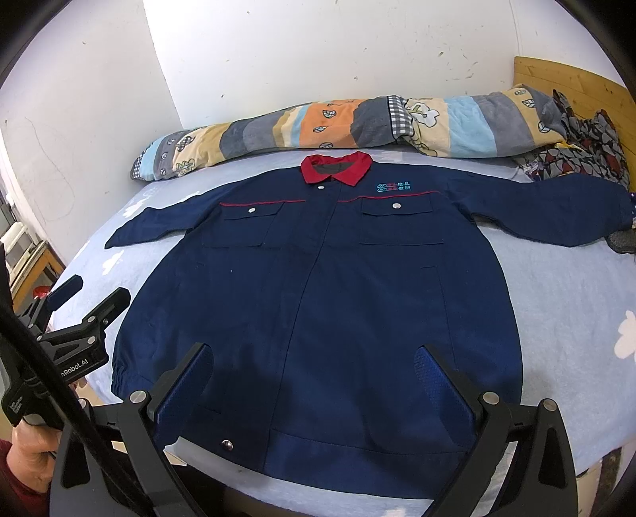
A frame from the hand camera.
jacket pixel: (318,286)
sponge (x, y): Can't see any sponge.
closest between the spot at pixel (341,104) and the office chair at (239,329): Not in this picture.
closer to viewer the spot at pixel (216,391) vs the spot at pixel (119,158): The spot at pixel (216,391).
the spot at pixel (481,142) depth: 462 mm.
